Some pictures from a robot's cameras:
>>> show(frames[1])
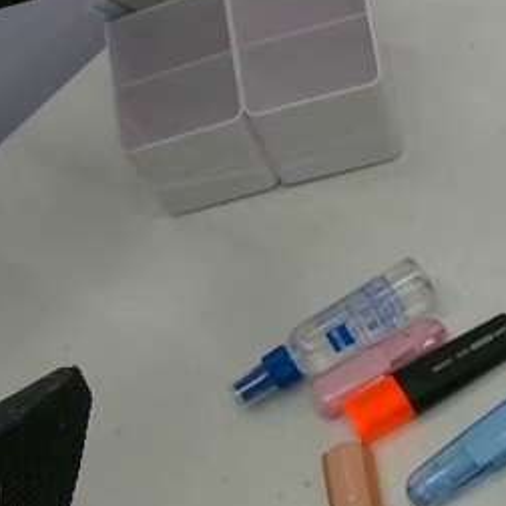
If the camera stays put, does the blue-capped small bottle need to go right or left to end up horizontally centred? Left.
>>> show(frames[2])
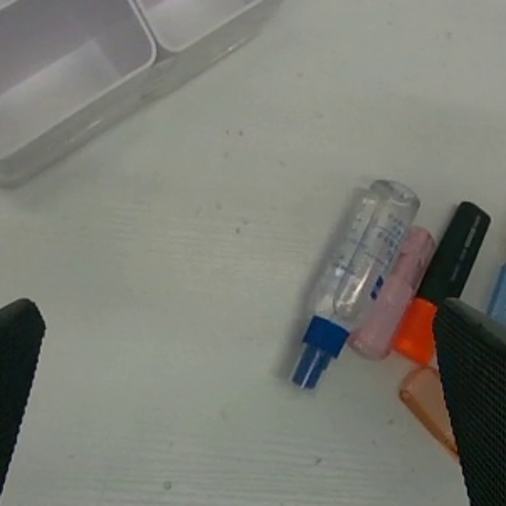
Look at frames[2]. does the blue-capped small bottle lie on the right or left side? Right.
